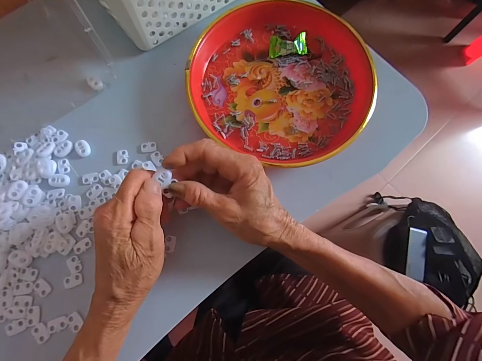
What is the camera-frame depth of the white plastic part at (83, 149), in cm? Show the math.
Edge pixels: (82, 139), (82, 157)
Actual span across the view ~ 2.1 cm
Span in pixels = 157 - 139 = 18 px
Focal length ~ 250 px
Depth = focal length * actual span / span in pixels = 250 * 2.1 / 18 = 29.2 cm
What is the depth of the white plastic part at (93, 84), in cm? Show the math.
Edge pixels: (88, 77), (102, 89)
Actual span across the view ~ 2.4 cm
Span in pixels = sqrt((102 - 88)**2 + (89 - 77)**2) = 18 px
Depth = focal length * actual span / span in pixels = 250 * 2.4 / 18 = 33.3 cm
